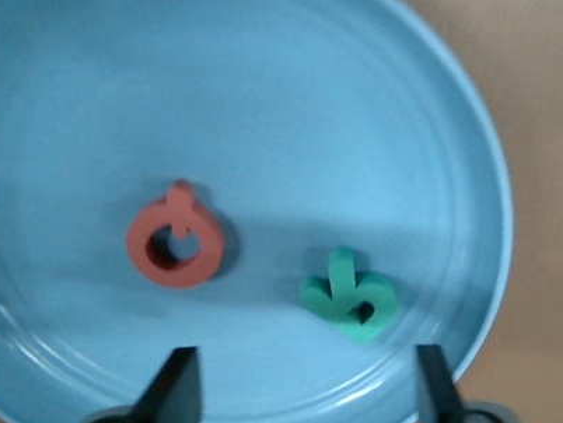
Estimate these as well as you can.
claw alignment to the blue plate at x=20, y=13 - 8.0 cm left; 10.4 cm up
